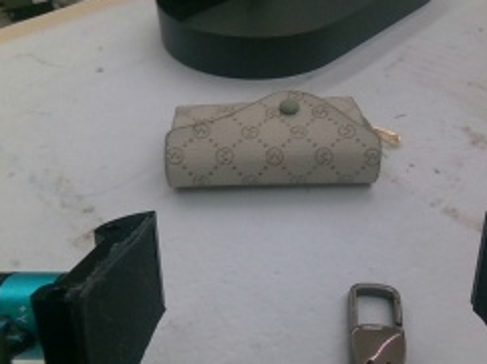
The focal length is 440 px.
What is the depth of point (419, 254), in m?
0.206
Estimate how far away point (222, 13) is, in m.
0.378
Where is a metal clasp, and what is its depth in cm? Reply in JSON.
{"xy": [377, 338], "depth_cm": 16.8}
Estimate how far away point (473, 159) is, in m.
0.253
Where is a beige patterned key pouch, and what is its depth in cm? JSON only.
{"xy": [274, 143], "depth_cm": 21.8}
